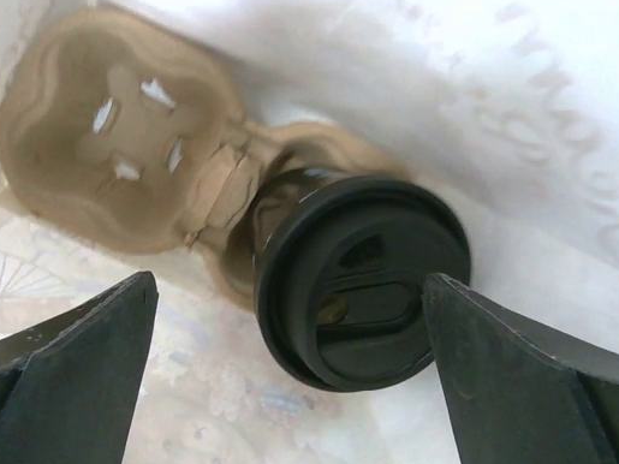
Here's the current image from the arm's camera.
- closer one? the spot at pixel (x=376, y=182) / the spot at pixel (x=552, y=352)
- The spot at pixel (x=552, y=352)
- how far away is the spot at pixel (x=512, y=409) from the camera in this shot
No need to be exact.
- 9 cm
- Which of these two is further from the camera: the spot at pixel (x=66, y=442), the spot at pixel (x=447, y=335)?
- The spot at pixel (x=447, y=335)
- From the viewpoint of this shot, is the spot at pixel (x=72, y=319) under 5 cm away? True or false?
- False
